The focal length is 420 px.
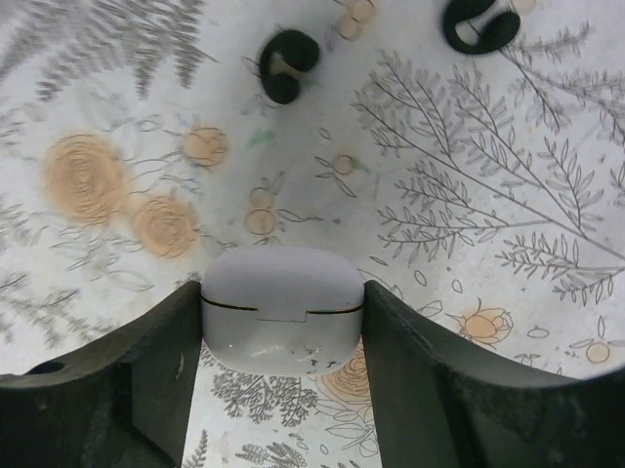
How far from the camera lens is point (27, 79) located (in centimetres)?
17.2

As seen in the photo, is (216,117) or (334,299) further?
(216,117)

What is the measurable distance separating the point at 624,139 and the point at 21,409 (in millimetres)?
201

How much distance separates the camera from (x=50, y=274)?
188 mm

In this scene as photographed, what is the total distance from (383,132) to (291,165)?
0.127 feet

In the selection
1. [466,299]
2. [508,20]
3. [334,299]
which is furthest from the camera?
[466,299]

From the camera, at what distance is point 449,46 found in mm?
163

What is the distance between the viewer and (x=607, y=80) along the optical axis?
16.3 centimetres

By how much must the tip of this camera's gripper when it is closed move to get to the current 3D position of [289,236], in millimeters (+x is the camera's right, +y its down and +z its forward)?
(1, -19, 31)

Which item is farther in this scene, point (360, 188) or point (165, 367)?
point (360, 188)

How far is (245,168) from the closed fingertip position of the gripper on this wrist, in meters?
0.057

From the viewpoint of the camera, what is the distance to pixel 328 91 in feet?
0.551

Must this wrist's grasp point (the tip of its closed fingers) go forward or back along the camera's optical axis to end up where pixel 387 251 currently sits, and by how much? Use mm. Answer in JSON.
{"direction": "forward", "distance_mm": 30}

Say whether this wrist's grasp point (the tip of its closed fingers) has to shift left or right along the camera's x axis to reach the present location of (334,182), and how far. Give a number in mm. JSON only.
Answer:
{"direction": "right", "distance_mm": 20}

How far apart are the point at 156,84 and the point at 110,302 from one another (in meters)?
0.100

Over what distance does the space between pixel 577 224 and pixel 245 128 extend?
13.8 cm

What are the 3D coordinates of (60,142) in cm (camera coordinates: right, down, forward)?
(-11.0, -4.0, 17.7)

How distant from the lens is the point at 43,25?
0.168 metres

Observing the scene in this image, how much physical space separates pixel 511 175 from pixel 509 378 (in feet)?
0.407

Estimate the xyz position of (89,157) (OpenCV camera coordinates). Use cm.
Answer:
(-9.7, -3.3, 17.7)

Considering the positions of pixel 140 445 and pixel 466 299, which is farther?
pixel 466 299

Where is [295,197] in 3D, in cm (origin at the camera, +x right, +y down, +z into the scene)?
(-0.7, -1.5, 17.7)

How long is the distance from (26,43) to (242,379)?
174 millimetres

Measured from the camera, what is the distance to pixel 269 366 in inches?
5.32

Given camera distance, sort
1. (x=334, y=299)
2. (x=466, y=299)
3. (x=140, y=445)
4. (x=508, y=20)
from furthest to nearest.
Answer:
(x=466, y=299) → (x=508, y=20) → (x=334, y=299) → (x=140, y=445)

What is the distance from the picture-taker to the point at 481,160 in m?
0.171

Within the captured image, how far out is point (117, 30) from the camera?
16.7 cm
